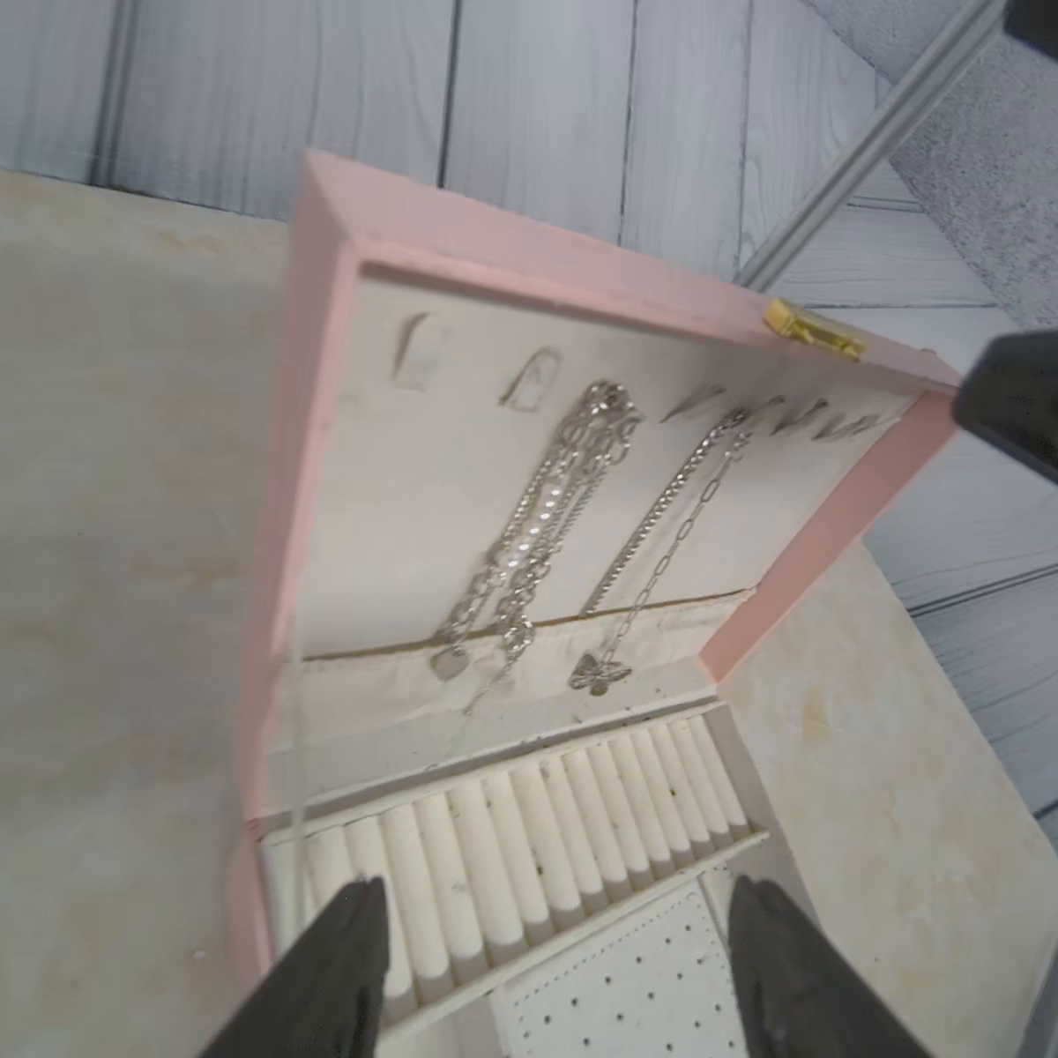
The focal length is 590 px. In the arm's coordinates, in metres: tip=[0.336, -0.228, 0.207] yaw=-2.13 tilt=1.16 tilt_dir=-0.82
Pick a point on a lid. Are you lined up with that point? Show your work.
Lid: pixel (317, 367)
Where the gripper would land if lowered straight down: (289, 959)
Error right in the image ≈ -0.054 m (as if seen from straight overhead; perspective puts the point's pixel right of the landing spot)
Error up in the image ≈ 0.057 m
Image right, in the arm's axes = (cos(yaw), sin(yaw)) = (cos(-2.13), sin(-2.13)) = (-0.531, -0.848)
Image up, in the arm's axes = (-sin(yaw), cos(yaw)) = (0.848, -0.531)
Move = error right × image right + error up × image up = -0.054 × (-0.531, -0.848) + 0.057 × (0.848, -0.531) = (0.077, 0.016) m
Goal = tip + move = (0.336, -0.228) + (0.077, 0.016) = (0.413, -0.212) m
Length of the move = √(0.077² + 0.016²) = 0.079 m
Lined up (within 0.02 m)? 0.079 ≥ 0.02, so no
